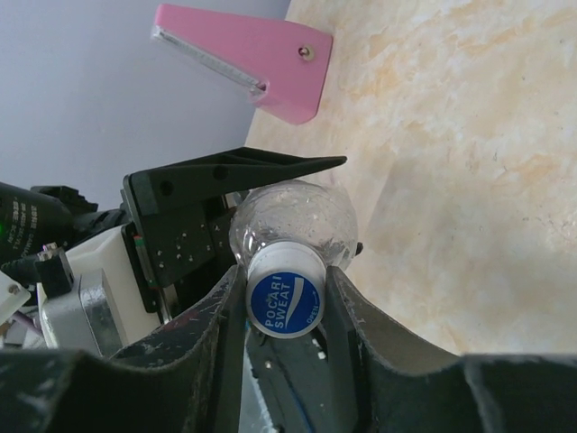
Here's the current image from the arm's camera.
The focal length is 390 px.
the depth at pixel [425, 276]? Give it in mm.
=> Maybe 275 millimeters.
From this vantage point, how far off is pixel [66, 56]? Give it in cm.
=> The depth is 63.1 centimeters.
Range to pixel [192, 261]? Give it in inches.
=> 8.7 inches.
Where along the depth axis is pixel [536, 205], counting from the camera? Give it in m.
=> I'd say 0.211 meters.
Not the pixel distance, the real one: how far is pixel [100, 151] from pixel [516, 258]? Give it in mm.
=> They're about 686 millimeters apart.
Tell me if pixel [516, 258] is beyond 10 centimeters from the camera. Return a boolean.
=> True
